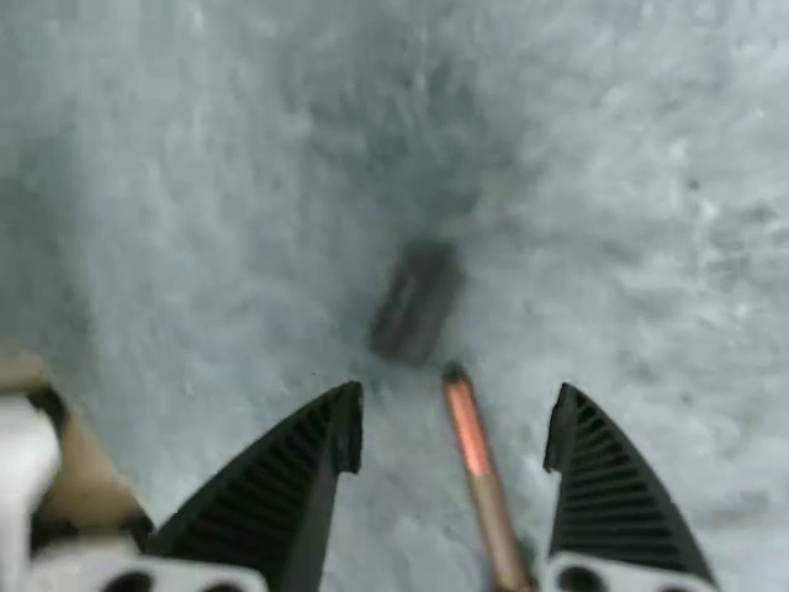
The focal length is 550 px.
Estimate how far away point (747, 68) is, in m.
0.173
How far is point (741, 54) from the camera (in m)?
0.173
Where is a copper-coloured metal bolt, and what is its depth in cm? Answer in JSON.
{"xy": [476, 456], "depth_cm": 17.1}
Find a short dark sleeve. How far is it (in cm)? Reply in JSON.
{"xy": [417, 301], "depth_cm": 16.5}
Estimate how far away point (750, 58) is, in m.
0.173
